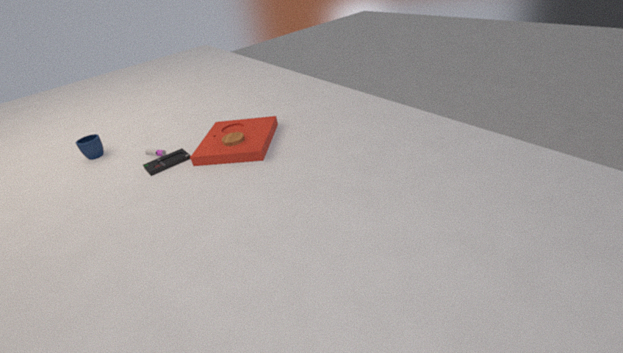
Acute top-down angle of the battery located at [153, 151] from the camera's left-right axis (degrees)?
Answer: 22°
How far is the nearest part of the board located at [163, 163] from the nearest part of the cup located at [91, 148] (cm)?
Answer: 16.1 cm
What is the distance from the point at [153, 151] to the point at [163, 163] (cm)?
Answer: 6.8 cm
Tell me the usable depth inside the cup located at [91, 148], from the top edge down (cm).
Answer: 4.3 cm
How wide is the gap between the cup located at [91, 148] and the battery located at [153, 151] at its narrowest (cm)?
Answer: 12.1 cm
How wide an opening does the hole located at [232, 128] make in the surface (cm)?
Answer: 5.3 cm
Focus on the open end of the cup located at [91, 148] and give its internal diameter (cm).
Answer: 4.3 cm
